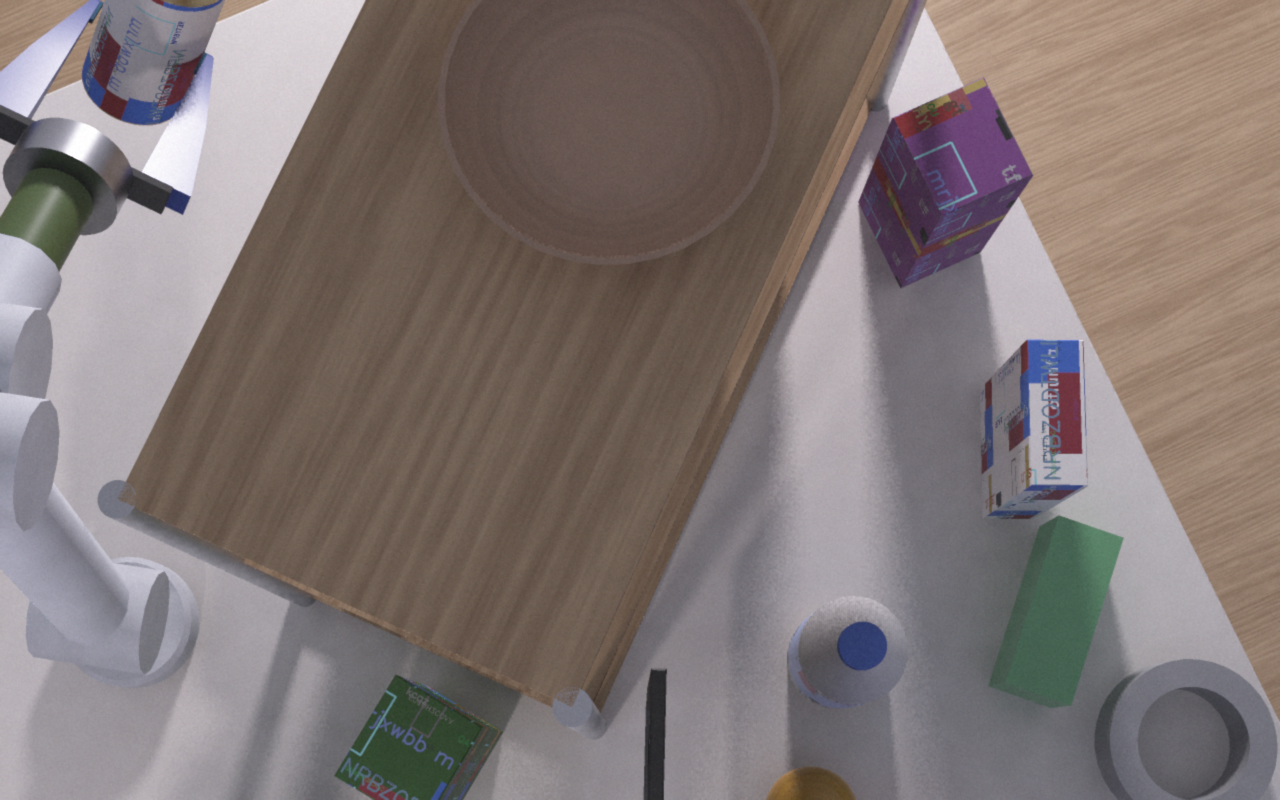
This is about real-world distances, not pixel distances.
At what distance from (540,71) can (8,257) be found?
13.33 inches

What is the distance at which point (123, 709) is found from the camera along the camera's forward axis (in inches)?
57.07

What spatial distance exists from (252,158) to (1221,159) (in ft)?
4.531

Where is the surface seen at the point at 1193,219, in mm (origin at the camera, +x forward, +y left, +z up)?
(2471, -660, 215)

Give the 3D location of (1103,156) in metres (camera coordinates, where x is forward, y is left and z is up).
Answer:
(2.484, -0.556, 0.292)

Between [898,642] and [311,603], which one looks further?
[311,603]

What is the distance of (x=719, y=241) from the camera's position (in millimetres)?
951

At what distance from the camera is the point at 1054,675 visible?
1387 mm

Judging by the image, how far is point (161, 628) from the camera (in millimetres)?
1377

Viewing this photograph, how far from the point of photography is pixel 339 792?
1440 mm

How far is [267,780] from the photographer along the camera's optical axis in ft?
4.730

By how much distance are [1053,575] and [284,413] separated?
64.8cm

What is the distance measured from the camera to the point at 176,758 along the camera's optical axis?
1.444m

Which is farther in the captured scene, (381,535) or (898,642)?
(898,642)

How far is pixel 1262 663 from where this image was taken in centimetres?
238.1

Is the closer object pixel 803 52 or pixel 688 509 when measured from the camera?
pixel 803 52

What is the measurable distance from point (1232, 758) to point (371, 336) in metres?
0.778
